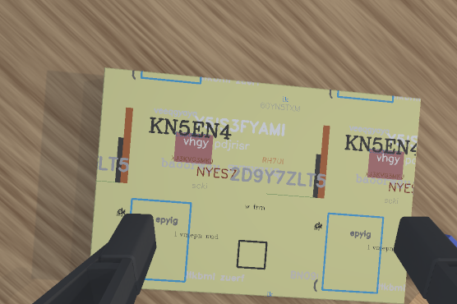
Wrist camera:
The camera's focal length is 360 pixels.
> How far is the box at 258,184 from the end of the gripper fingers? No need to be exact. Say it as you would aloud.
Seven inches.
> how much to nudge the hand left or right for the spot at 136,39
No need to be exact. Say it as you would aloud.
Left: four inches.
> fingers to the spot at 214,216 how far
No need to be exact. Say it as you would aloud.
Seven inches.
